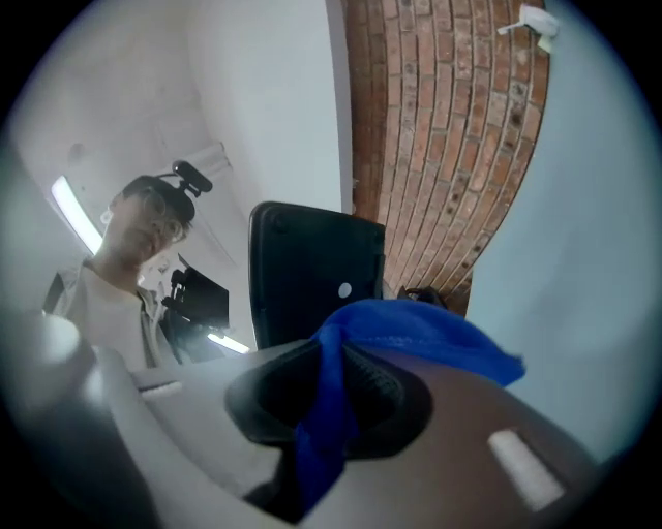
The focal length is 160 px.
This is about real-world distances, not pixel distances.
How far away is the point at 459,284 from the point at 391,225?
18.82 inches

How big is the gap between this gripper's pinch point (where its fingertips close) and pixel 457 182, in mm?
674

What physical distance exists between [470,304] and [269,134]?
1.222 meters

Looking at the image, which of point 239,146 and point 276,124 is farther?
point 239,146

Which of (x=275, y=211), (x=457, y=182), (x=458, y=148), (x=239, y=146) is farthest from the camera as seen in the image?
(x=239, y=146)

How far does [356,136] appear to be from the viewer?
57.6 centimetres

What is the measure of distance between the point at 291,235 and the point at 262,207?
2.7 centimetres

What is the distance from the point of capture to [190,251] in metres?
1.544

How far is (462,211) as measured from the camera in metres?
0.487

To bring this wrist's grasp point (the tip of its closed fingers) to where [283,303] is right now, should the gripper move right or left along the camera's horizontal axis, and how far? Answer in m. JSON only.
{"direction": "left", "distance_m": 0.027}

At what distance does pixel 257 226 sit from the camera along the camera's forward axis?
0.306 feet

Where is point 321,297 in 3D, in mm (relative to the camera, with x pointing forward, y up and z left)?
(124, -26, 8)

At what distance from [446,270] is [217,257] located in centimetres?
243.2

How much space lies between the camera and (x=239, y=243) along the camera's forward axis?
202.2 centimetres

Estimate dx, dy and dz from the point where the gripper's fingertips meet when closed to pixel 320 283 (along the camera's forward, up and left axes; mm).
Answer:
(16, 38, 2)

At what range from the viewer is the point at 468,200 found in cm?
45.3

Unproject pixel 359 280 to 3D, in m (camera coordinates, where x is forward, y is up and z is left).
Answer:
(0.148, -0.015, -0.027)

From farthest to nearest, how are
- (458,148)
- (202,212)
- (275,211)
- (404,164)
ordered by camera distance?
1. (202,212)
2. (404,164)
3. (458,148)
4. (275,211)

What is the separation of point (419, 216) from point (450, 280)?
387 millimetres

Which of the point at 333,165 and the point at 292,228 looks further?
the point at 333,165

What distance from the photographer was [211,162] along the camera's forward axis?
3.594 feet

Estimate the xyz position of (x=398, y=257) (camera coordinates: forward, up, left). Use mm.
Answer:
(872, 39, -391)

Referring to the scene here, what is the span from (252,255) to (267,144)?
3.296 feet

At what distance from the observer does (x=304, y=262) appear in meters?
0.114

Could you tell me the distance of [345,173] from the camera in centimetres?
64.1

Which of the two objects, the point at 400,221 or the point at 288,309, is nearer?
the point at 288,309
